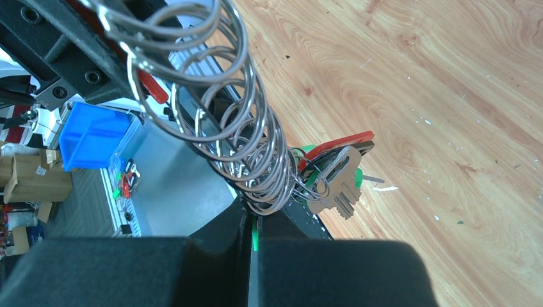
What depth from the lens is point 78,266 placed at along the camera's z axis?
3.1 centimetres

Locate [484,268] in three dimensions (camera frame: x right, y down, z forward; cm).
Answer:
(24.9, 13.6, 31.6)

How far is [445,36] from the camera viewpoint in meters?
0.368

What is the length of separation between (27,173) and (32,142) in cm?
217.4

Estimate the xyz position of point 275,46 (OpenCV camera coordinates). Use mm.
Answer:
(12, -209, 545)

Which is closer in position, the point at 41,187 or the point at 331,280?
the point at 331,280

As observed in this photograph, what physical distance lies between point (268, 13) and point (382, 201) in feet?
1.412

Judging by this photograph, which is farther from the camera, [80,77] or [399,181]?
[399,181]

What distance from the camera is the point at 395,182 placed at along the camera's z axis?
0.384 meters

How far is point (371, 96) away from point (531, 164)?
203mm

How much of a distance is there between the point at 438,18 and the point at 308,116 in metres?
0.230

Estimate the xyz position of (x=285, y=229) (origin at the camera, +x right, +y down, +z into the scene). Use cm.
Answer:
(0.5, 2.4, 8.4)

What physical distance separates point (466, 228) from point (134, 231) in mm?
763

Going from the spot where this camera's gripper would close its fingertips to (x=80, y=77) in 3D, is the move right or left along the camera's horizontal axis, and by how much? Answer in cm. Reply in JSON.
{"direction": "left", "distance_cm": 8.1}

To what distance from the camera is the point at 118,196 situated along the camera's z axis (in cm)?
84.3

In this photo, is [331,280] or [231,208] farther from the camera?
[231,208]

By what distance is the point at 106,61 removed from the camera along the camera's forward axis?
7.4 centimetres

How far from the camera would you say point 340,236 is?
420 mm

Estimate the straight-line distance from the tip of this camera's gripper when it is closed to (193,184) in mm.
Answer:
520

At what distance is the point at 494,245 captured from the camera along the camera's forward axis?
0.312 m

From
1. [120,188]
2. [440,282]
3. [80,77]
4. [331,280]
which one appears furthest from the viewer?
[120,188]

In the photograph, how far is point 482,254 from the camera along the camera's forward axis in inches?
12.53

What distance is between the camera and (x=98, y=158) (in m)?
0.873

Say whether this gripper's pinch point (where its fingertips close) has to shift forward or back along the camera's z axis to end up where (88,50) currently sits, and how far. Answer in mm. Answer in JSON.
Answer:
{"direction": "back", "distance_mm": 74}

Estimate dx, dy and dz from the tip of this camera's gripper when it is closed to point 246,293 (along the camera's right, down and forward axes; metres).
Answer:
(0.001, 0.013, -0.085)

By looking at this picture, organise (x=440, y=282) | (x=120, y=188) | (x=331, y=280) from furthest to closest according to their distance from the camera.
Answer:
(x=120, y=188) > (x=440, y=282) > (x=331, y=280)
